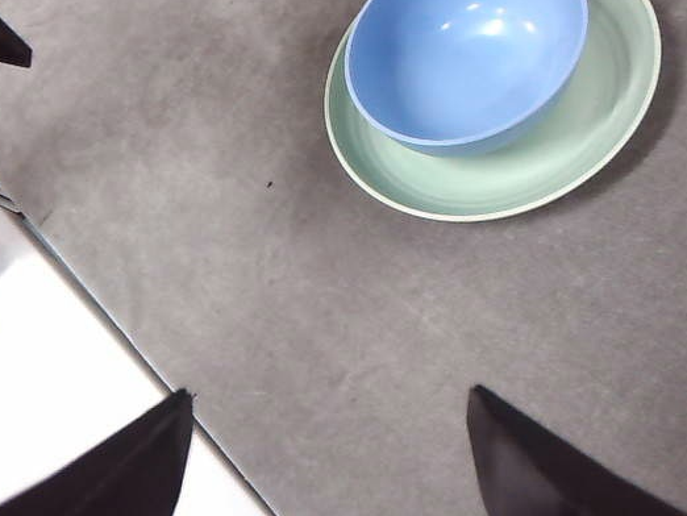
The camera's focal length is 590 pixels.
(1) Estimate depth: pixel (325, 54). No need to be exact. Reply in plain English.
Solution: Pixel (325, 54) sits about 45 cm away.
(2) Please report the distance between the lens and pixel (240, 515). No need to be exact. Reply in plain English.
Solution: Around 36 cm.
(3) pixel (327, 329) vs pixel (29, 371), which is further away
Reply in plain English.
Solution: It would be pixel (29, 371).
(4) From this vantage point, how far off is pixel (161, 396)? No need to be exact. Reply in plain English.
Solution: It's about 40 cm away.
